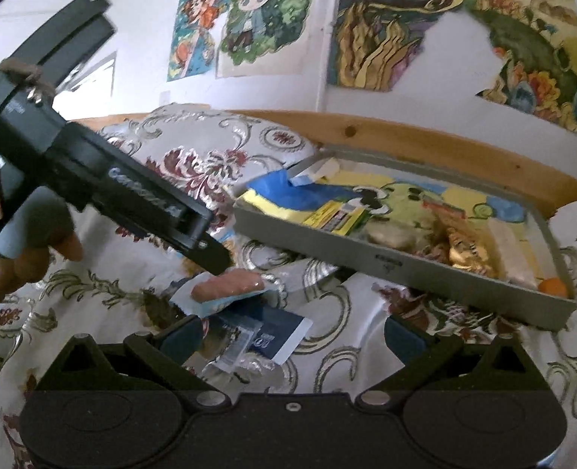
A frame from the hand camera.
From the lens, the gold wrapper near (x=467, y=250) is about 20.3 centimeters away.
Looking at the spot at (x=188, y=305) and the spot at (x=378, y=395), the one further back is the spot at (x=188, y=305).
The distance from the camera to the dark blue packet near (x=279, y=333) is 19.1 centimeters.
